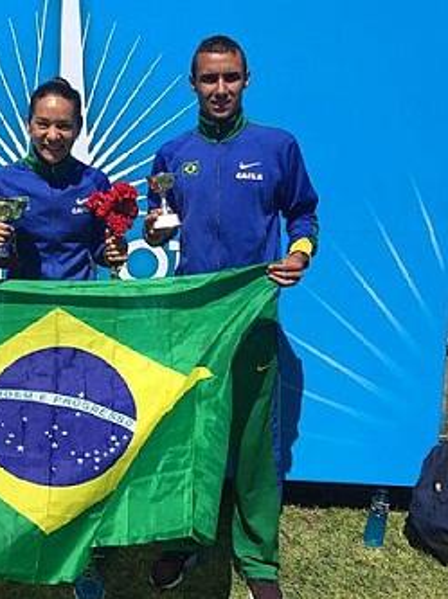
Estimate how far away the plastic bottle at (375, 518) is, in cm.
442.6
